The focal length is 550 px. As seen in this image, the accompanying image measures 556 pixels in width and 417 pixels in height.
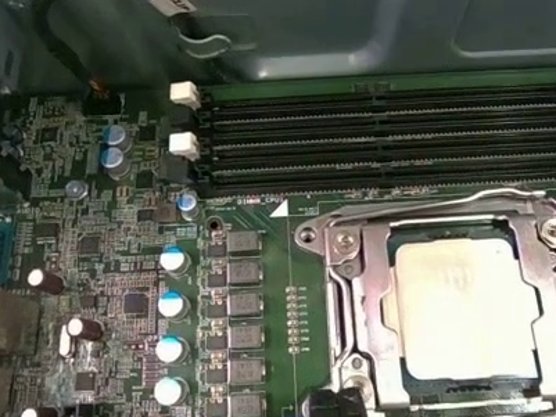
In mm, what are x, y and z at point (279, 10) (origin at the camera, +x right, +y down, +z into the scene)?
(1, -66, 180)

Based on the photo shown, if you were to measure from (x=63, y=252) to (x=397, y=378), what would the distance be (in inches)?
4.68

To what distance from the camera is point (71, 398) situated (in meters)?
0.176

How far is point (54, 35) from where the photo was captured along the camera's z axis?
17.2 centimetres

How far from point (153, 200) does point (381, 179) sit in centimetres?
8.1

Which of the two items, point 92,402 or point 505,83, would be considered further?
point 505,83

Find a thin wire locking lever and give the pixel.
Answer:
(466, 200)

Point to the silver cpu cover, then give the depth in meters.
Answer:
[348, 306], 0.174 meters

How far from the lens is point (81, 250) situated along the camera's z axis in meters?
0.191

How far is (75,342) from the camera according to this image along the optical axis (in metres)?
0.180

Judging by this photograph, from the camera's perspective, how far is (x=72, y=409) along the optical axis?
0.166 m

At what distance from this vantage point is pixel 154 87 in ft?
0.695

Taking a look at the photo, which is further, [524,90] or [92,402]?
[524,90]

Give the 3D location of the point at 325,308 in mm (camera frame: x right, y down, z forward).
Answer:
(16, 33, 179)

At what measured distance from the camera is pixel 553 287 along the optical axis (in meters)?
0.170

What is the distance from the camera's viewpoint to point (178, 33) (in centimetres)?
18.5

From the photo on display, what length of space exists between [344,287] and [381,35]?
0.293ft
